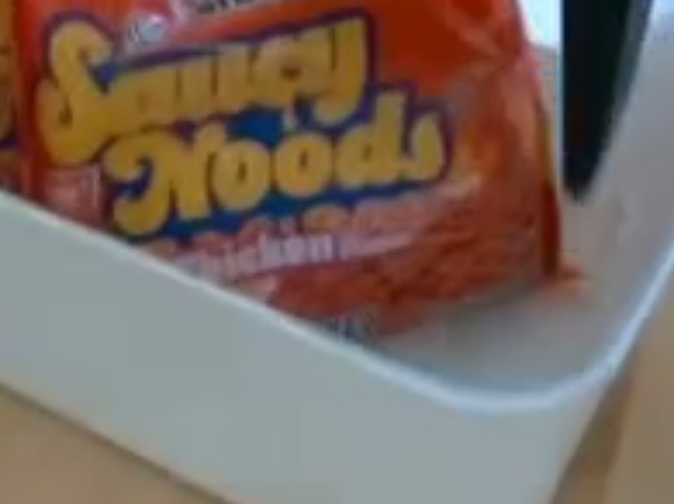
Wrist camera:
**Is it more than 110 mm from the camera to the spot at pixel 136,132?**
Yes

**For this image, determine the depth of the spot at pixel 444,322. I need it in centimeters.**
Close to 30.1 cm.

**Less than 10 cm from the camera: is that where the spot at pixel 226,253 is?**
No

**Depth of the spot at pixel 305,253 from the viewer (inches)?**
About 9.7 in from the camera.

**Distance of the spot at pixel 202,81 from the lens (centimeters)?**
Roughly 22.6 cm.

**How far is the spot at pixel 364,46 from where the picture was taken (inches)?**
Roughly 9.1 in.

